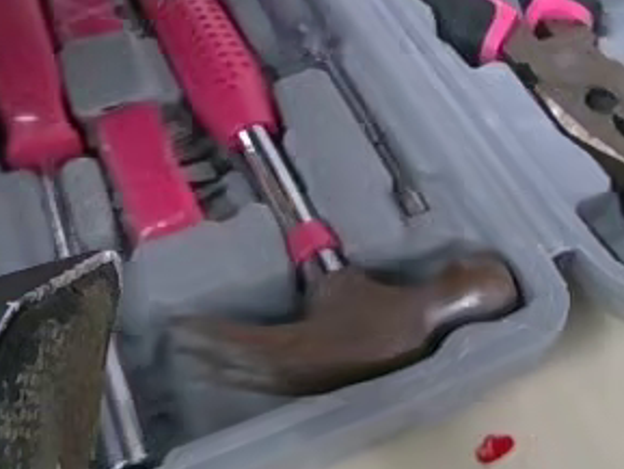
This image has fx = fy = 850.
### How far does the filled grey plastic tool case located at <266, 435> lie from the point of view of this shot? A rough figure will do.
17 cm

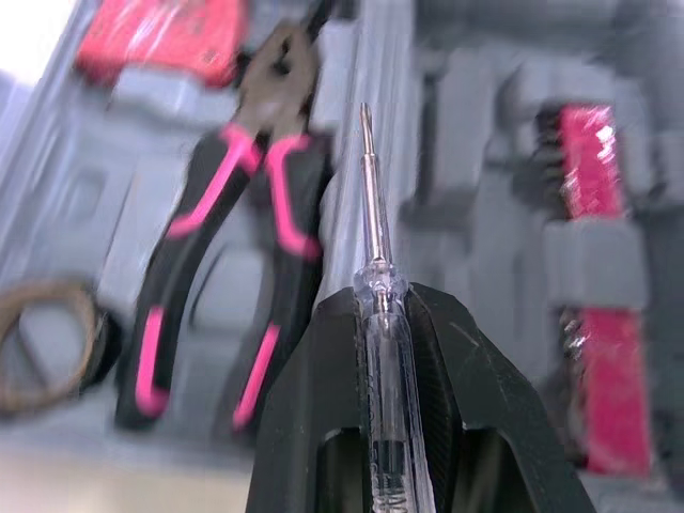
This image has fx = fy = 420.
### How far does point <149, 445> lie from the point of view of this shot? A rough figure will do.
11 cm

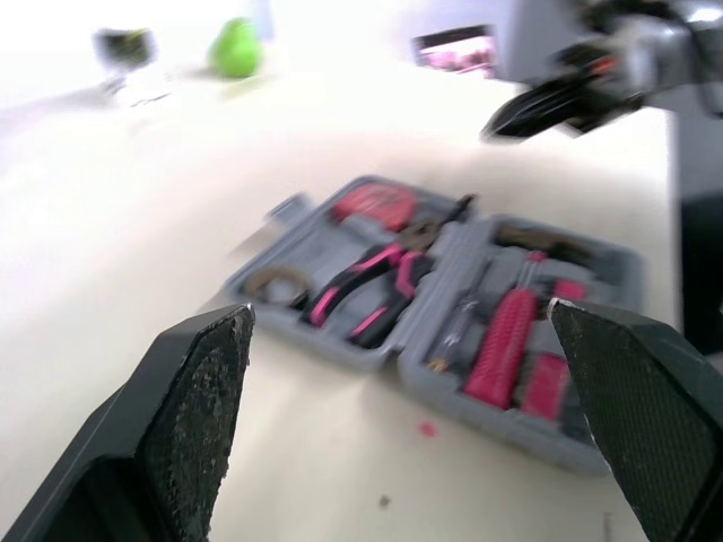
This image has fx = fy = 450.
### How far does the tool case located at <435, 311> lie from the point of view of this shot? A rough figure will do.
28 cm

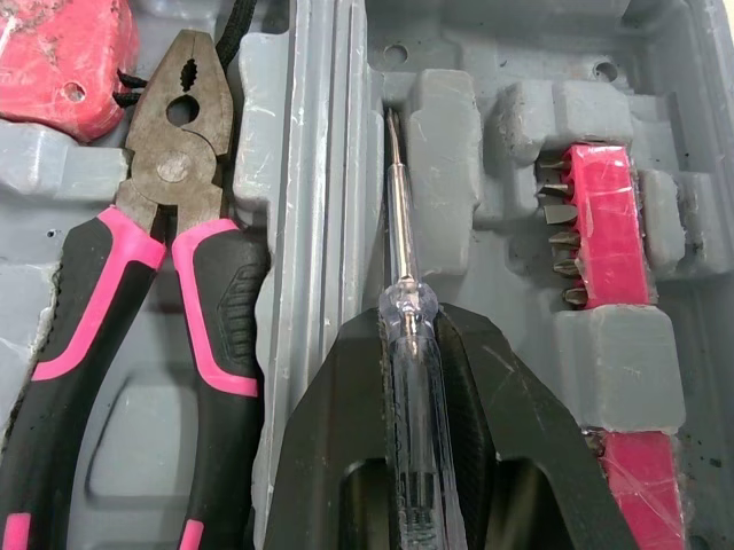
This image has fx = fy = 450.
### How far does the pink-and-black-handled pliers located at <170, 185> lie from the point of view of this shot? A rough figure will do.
11 cm

